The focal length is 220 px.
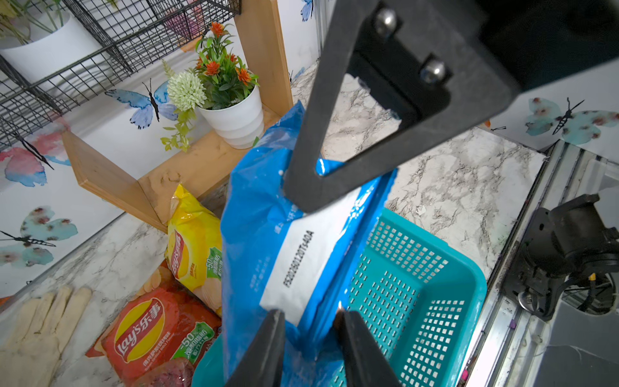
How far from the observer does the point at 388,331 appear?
371mm

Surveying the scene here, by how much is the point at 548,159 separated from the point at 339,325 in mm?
695

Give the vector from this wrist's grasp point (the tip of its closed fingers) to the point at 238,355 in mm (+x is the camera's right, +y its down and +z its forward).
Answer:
(-33, 17, 3)

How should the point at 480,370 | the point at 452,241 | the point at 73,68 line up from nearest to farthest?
the point at 73,68 < the point at 480,370 < the point at 452,241

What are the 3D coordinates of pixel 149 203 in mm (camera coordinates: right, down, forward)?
(-336, 12, 447)

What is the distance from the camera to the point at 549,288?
1.198 feet

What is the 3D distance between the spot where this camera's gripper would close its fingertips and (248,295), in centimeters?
3.0

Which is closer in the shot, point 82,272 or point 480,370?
point 480,370

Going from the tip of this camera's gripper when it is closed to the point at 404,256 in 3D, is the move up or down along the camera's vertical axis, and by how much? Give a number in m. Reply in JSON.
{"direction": "down", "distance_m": 0.048}

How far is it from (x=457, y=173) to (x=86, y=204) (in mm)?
864

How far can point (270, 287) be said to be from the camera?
8.9 centimetres

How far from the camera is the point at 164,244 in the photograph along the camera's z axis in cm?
48.6

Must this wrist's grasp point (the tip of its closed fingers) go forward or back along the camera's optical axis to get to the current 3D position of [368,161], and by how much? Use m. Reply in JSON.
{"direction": "back", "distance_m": 0.022}

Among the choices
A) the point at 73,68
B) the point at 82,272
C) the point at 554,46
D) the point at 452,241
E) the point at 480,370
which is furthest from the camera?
the point at 82,272

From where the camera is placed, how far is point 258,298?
9.2cm

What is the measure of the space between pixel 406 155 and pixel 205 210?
1.314 ft

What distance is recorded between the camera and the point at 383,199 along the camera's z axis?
0.08m

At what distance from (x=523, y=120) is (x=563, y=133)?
0.262 feet

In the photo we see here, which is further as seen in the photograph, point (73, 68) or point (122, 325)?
point (122, 325)

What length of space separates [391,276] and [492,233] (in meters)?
0.22

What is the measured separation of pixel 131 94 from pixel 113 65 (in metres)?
0.19

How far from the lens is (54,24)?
11.05 inches

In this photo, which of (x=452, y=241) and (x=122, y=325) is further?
(x=452, y=241)

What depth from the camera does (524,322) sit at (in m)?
0.36

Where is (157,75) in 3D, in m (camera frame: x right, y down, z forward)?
(-0.344, -0.252, 0.480)

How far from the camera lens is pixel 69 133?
0.36m

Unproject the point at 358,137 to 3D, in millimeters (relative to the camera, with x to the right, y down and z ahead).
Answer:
(124, -152, 586)
